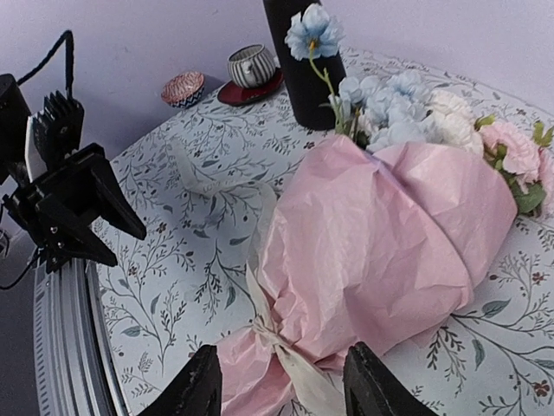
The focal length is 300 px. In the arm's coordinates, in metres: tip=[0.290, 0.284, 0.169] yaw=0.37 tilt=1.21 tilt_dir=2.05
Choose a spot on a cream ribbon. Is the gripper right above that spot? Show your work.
Cream ribbon: pixel (318, 394)
Going straight down, the gripper lands at: (324, 387)
Gap right in the picture ≈ -0.005 m
Gap up in the picture ≈ -0.005 m
Picture right, in the arm's axes = (cos(yaw), sin(yaw)) = (cos(0.37), sin(0.37)) = (0.932, 0.362)
Picture up, in the arm's axes = (-sin(yaw), cos(yaw)) = (-0.362, 0.932)
Move = gap right × picture right + gap up × picture up = -0.005 × (0.932, 0.362) + (-0.005) × (-0.362, 0.932) = (-0.003, -0.006) m
Target = tip + move = (0.290, 0.284) + (-0.003, -0.006) = (0.287, 0.278) m
Distance to move = √((-0.003)² + (-0.006)²) = 0.007 m
Lined up (within 0.02 m)? 0.007 < 0.02, so yes
